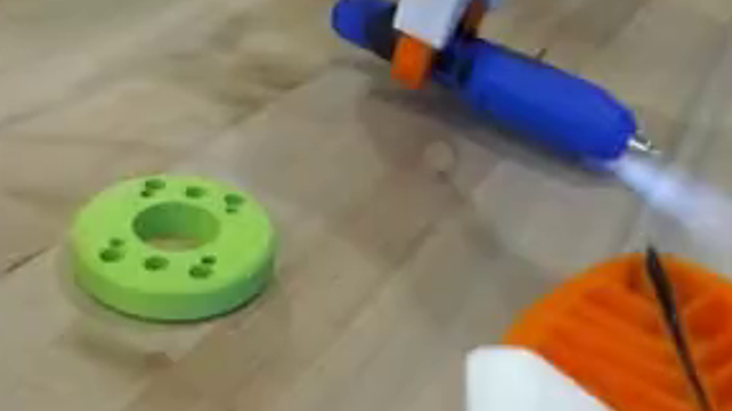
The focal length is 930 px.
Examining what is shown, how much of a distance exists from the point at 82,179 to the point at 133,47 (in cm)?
15.4

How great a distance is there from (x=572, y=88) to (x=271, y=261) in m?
0.235

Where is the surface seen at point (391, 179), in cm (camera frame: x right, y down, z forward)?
(1.5, -1.4, 52.4)

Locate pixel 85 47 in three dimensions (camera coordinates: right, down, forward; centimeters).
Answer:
(-17.5, -9.9, 59.8)

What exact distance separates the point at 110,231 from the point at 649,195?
31.3cm

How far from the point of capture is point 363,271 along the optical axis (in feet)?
1.482

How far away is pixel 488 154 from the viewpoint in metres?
0.564

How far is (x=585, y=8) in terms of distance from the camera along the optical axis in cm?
79.0

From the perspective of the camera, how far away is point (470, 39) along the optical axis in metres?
0.583

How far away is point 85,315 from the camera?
15.76 inches

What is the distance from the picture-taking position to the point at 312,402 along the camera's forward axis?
14.85 inches

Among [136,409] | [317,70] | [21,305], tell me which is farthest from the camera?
[317,70]

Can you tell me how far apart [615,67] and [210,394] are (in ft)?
1.475

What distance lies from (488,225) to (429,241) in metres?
0.039

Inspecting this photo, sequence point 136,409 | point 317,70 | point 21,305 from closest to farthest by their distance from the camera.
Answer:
point 136,409 < point 21,305 < point 317,70

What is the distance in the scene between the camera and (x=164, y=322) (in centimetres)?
40.2

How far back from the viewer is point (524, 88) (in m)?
0.563

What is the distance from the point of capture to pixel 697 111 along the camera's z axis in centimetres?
66.1

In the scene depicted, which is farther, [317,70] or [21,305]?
[317,70]

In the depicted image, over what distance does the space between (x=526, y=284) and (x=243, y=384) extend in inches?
6.19

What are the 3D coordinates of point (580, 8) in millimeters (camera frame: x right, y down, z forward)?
(184, -168, 788)
